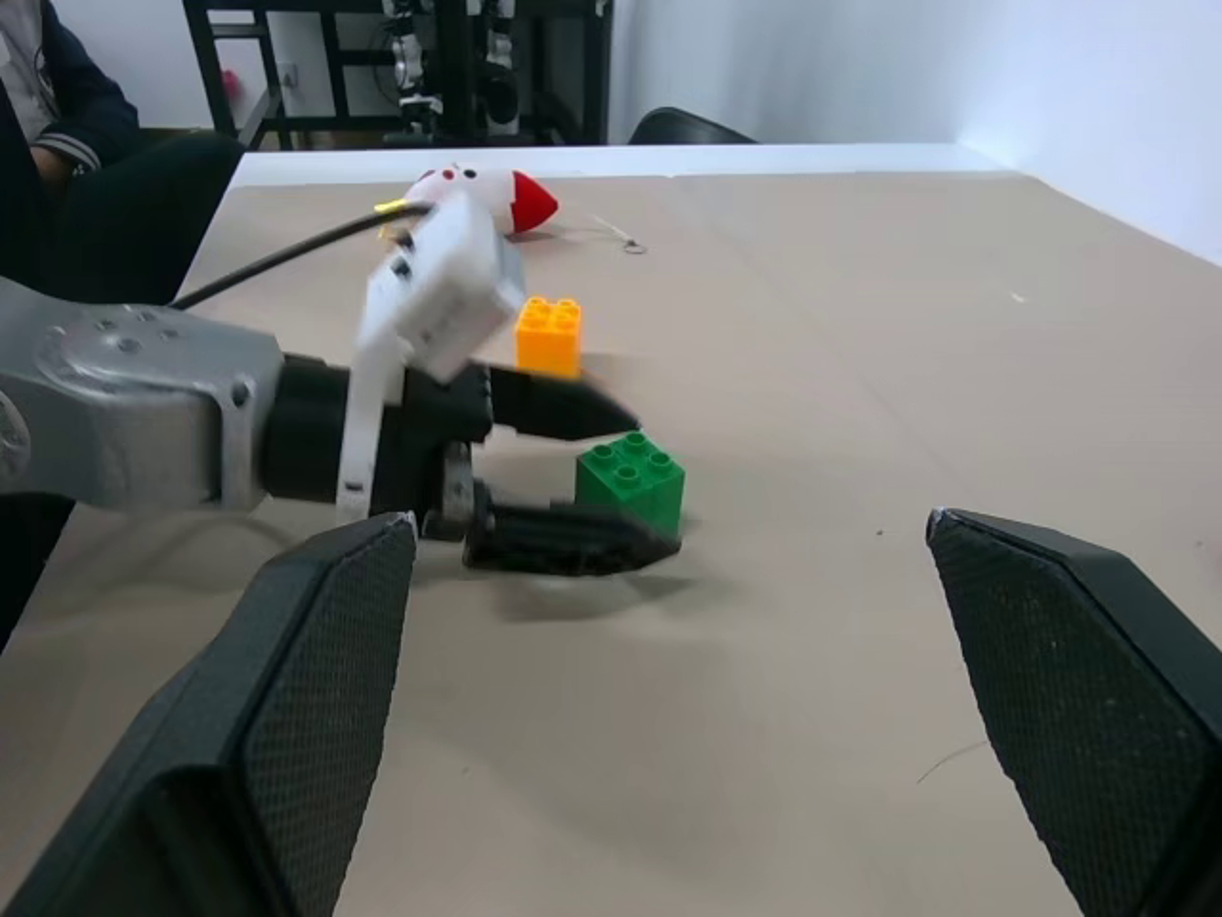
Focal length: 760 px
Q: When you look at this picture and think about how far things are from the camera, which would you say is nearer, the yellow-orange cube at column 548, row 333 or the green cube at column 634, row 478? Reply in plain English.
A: Between the yellow-orange cube at column 548, row 333 and the green cube at column 634, row 478, the one that comes first in depth is the green cube.
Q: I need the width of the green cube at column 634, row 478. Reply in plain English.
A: In reality, the green cube at column 634, row 478 is 4 cm wide.
